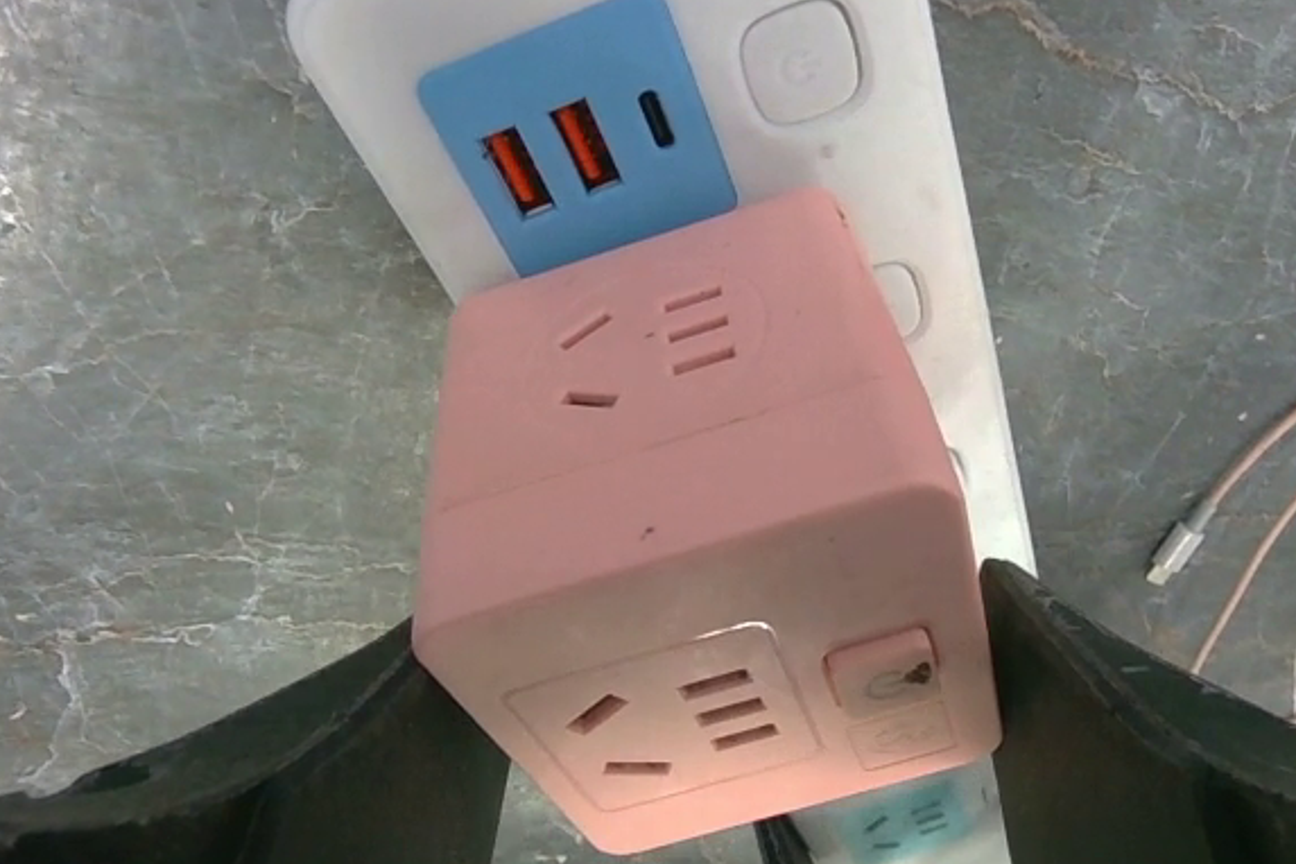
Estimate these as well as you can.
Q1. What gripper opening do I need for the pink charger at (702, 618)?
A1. 2 inches

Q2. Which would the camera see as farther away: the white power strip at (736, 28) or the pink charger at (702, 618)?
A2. the white power strip

